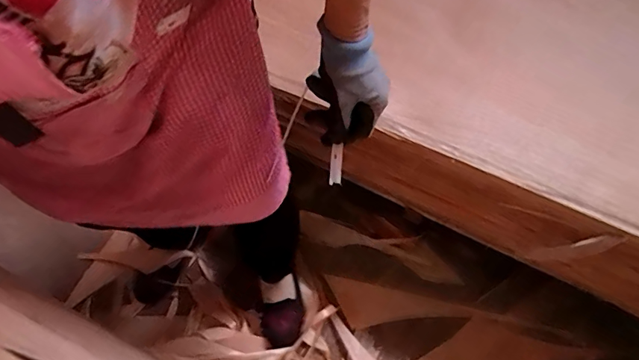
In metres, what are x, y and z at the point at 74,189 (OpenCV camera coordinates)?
(-0.323, 0.012, 0.593)

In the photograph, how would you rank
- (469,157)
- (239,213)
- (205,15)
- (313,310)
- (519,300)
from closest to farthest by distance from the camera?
(205,15) → (239,213) → (469,157) → (313,310) → (519,300)

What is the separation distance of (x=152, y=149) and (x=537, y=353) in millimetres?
952

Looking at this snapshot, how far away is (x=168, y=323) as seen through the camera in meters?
1.034

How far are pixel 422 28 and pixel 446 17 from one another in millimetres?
51

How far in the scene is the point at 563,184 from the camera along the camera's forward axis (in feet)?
2.427

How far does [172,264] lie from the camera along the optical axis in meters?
1.007

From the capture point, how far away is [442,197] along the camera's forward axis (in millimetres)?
849

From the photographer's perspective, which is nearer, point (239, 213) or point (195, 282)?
point (239, 213)

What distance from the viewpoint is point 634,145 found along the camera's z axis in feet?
2.544

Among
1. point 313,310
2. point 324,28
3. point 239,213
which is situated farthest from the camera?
point 313,310

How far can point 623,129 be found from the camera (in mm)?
786

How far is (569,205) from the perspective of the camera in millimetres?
730

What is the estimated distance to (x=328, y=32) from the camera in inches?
17.76

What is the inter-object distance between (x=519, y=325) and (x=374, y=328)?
0.341 metres

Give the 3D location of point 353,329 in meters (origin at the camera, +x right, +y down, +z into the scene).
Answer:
(0.078, 0.344, 1.039)

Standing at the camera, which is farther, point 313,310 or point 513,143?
point 313,310

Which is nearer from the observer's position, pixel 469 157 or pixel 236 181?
pixel 236 181

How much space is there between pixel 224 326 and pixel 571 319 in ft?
2.684

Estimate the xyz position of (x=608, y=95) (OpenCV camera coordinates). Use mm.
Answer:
(520, -153, 811)

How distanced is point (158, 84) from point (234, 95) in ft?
0.251

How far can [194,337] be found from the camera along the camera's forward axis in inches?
37.99

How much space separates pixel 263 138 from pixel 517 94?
1.702 ft
